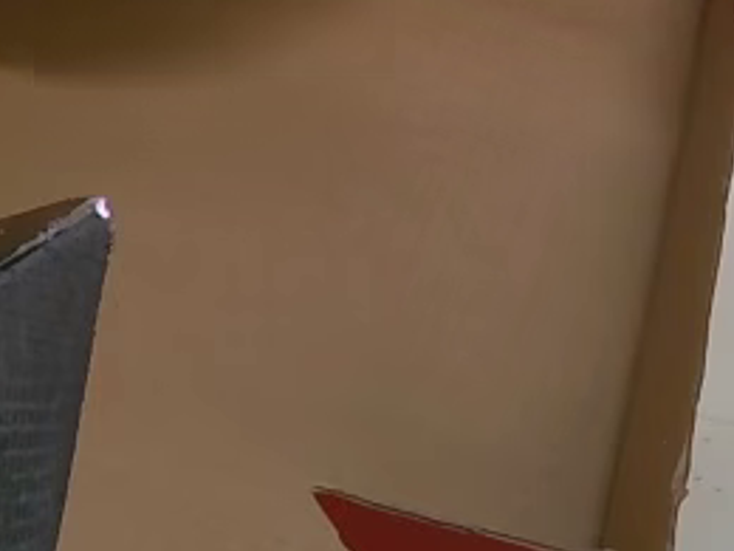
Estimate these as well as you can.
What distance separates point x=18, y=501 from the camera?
Roughly 3.2 inches.
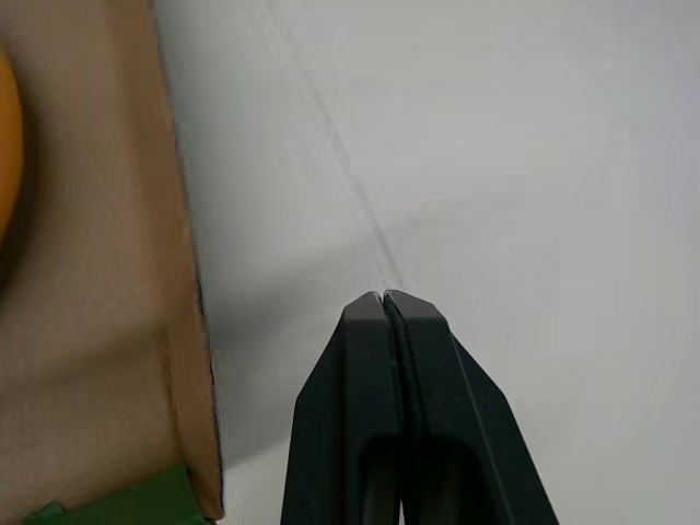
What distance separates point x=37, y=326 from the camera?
Roughly 5.0 inches.
